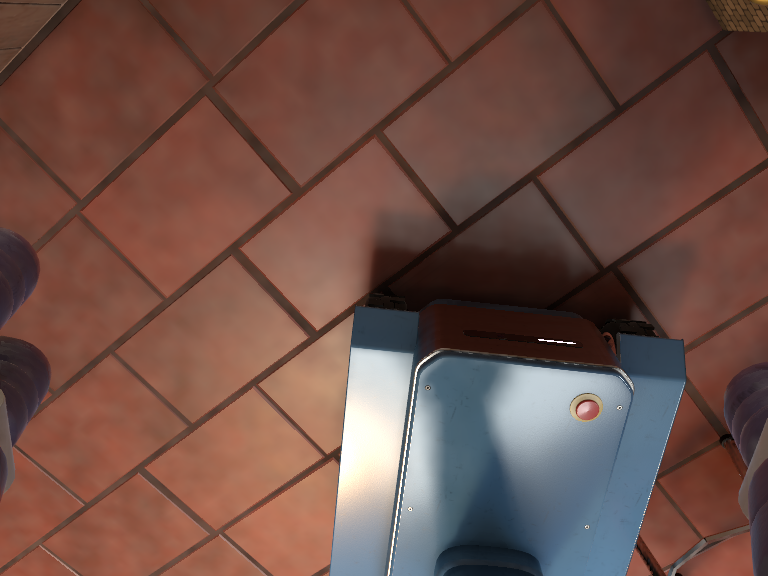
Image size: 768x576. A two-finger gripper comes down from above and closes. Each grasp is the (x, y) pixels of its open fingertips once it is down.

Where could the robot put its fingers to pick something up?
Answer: [[568, 414], [603, 399]]

